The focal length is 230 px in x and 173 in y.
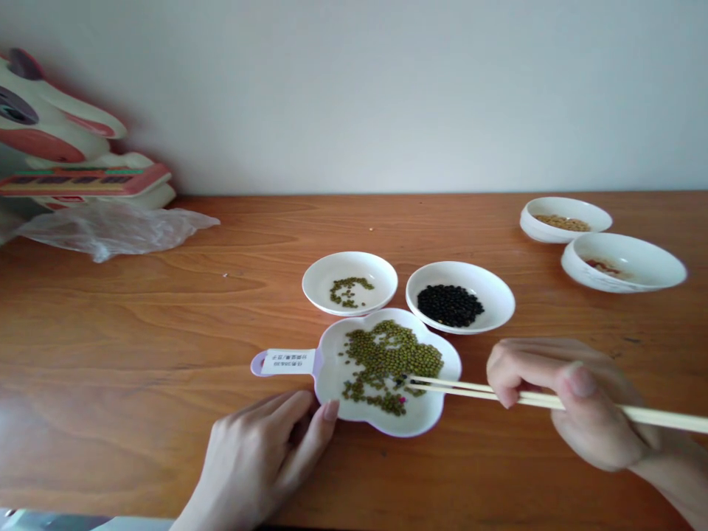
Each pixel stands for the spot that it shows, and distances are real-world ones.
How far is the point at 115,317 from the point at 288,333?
9.96 inches

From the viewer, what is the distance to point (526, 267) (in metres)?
0.348

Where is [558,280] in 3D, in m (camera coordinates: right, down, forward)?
(0.301, 0.030, 0.326)

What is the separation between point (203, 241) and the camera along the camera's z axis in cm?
43.3

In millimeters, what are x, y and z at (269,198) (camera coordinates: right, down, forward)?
(-189, -200, 526)

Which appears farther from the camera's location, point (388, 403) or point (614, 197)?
point (614, 197)

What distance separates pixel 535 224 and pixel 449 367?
1.020 ft

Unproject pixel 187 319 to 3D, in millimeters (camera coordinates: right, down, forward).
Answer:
(-228, 99, 321)

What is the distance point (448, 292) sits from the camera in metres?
0.306

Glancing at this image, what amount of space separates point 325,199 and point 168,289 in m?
0.360

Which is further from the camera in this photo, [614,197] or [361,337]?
[614,197]

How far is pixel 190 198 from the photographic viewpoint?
1.769ft

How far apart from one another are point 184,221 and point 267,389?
1.322ft

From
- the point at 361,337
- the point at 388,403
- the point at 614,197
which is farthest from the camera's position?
the point at 614,197

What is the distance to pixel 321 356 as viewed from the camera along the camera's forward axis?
0.234m

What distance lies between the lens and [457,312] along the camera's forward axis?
0.283m

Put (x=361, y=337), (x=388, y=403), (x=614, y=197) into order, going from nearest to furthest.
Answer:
(x=388, y=403)
(x=361, y=337)
(x=614, y=197)

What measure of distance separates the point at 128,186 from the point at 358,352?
53.2 cm

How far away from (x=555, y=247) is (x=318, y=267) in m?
0.391

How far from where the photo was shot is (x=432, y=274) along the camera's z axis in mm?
304

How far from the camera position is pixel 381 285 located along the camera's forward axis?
0.307 m

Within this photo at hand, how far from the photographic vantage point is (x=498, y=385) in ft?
0.477
